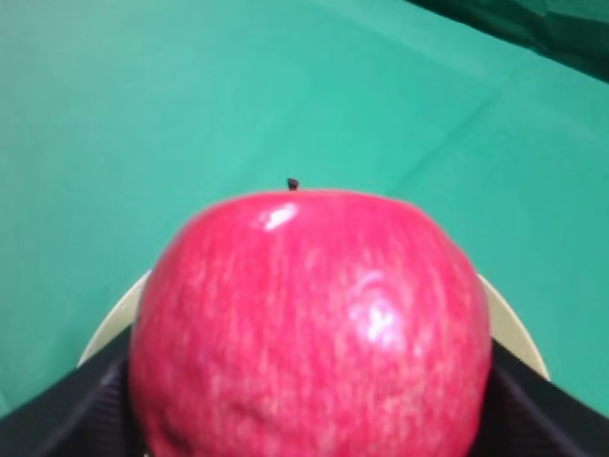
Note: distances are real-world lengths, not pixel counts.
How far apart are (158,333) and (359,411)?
0.120 ft

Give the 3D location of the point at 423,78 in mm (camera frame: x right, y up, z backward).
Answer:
(96, 115, -369)

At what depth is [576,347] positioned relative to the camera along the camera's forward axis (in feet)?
0.752

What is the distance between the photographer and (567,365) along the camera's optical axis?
0.224 metres

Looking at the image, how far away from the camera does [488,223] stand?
0.279 meters

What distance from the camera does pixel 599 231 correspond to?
270 mm

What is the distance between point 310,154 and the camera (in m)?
0.325

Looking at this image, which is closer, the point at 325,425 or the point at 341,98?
the point at 325,425

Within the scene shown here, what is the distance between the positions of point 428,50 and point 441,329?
362 millimetres

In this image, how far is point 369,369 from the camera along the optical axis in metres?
0.072

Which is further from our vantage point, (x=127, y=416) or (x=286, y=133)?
(x=286, y=133)

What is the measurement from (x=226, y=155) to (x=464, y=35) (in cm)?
23.3

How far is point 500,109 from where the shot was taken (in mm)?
341

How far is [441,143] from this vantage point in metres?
0.324

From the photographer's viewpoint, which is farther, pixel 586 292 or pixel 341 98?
pixel 341 98

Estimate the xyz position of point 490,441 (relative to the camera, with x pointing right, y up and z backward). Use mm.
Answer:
(37, -43, -93)

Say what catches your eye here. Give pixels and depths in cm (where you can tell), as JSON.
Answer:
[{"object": "yellow plate", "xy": [110, 324]}, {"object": "apple", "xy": [310, 329], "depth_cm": 7.3}]

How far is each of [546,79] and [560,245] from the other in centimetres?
15.9
